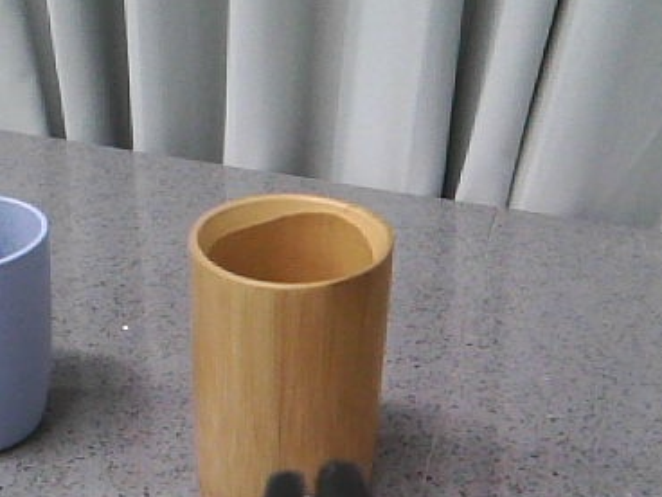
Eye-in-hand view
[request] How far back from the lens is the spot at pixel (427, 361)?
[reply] 50.3 cm
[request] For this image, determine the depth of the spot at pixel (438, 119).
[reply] 69.4 cm
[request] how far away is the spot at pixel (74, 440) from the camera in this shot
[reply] 42.2 cm
